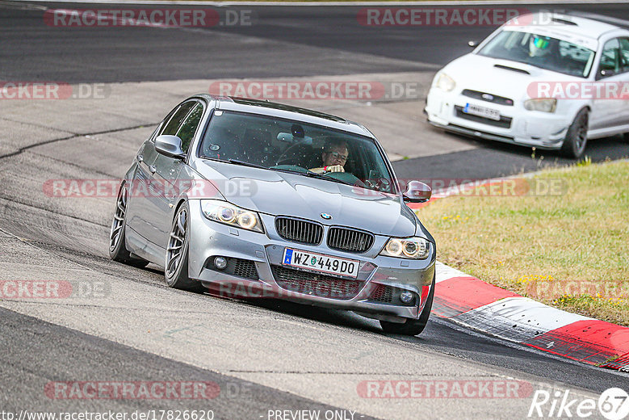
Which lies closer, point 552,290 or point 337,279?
point 337,279

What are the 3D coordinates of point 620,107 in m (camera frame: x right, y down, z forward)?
(5.56, -1.87, 35.63)

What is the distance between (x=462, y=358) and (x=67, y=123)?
51.3ft

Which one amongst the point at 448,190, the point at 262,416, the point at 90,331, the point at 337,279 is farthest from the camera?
the point at 448,190

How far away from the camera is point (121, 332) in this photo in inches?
445

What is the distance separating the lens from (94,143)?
27276 millimetres

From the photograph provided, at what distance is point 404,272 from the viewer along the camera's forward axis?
14.4 meters

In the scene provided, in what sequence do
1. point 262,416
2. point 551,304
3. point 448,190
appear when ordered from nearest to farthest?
point 262,416 → point 551,304 → point 448,190

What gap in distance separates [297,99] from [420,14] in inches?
1229

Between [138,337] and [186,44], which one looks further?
[186,44]

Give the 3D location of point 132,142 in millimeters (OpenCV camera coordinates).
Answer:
(-2607, -963, 28011)

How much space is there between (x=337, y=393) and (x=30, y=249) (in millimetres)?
5341

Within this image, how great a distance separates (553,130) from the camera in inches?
1283

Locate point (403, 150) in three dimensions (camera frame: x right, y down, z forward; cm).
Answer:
(144, -96, 3174)

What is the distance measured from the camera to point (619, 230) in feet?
74.7

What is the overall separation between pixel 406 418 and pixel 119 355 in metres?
1.62

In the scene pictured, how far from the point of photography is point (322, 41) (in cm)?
5096

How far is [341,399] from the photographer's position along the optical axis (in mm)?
10212

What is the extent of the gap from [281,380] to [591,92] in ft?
78.9

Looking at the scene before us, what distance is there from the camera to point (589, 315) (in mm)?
17817

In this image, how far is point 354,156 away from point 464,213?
791 cm

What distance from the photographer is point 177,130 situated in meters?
17.6
